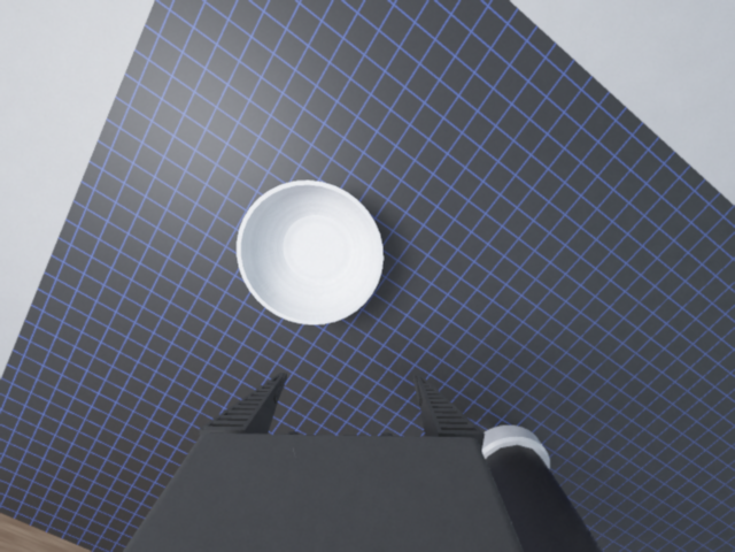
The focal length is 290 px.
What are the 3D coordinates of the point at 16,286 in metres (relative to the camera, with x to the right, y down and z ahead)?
(-1.290, 0.040, 1.074)

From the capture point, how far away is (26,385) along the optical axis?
33.3cm

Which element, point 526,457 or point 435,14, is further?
point 526,457

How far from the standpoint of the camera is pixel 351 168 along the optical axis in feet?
0.892

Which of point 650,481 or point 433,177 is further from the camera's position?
point 650,481

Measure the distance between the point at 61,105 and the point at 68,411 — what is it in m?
1.089

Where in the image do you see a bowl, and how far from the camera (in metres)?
(309,252), 0.289 metres

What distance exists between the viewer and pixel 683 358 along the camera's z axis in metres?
0.324

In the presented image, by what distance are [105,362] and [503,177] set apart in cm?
46.3

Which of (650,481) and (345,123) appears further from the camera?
(650,481)

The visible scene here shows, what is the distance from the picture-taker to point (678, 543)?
398mm

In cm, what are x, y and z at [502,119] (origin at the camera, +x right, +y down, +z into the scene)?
(12.1, -14.0, 26.1)

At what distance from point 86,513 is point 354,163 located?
0.559 meters

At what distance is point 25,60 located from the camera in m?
0.886

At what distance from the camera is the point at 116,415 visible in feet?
1.127

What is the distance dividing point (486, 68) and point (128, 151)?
0.328 metres

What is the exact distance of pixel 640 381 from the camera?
0.331 meters

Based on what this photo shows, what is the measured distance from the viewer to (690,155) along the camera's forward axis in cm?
95.7
